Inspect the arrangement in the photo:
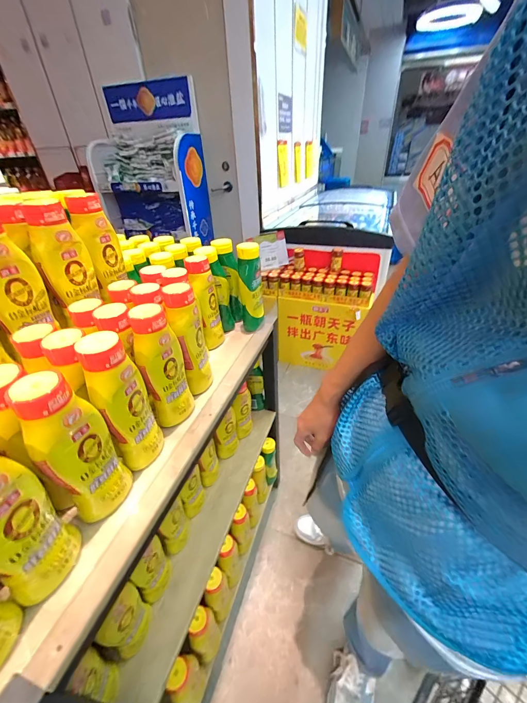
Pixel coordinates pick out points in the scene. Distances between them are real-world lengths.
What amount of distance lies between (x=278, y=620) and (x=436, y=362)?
43.84 inches

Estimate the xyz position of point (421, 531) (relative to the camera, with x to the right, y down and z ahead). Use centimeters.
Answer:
(15.5, 17.6, 28.2)

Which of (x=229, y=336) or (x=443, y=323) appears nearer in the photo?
(x=443, y=323)

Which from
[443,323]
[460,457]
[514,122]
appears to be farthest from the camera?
[443,323]

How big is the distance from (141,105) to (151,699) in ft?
7.445

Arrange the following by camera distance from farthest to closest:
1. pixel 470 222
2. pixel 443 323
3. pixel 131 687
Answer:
pixel 131 687
pixel 443 323
pixel 470 222

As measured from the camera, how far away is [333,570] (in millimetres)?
1044

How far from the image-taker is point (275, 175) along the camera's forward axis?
1.959 m

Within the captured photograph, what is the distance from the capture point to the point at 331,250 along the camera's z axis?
1668mm

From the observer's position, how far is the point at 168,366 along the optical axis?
47.2 centimetres

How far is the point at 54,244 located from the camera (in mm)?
431

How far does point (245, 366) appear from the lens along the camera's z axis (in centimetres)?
66.2

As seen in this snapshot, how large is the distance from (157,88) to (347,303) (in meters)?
1.484

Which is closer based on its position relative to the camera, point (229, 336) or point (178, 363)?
point (178, 363)

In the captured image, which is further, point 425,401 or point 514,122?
point 425,401

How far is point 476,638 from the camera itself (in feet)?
0.890

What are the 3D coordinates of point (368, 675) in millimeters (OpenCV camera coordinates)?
(284, 878, 781)

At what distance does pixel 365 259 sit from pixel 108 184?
5.106ft

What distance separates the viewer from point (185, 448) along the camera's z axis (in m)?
0.464

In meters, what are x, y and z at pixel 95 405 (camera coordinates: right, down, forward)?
(-0.216, 0.069, 0.371)

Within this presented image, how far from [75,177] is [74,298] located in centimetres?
194.8

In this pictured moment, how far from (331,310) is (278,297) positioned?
330 millimetres

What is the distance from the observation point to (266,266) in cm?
176.5
